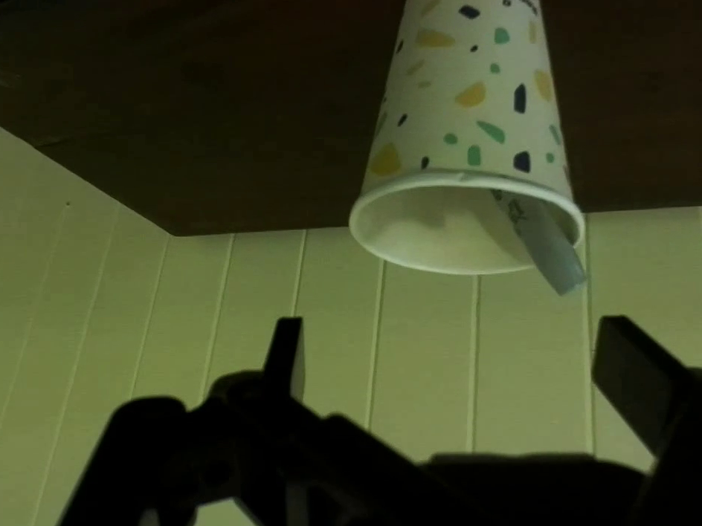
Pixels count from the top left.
Which one's further back, the white patterned cup seen at <467, 108> or the point at <611, 423>? Return JSON. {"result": "point at <611, 423>"}
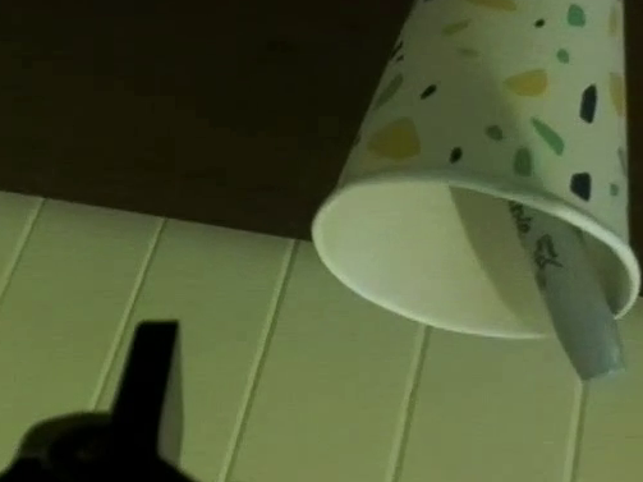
Which one's further back, the patterned paper cup seen at <526, 77> or the point at <280, 186>? Return JSON. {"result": "point at <280, 186>"}
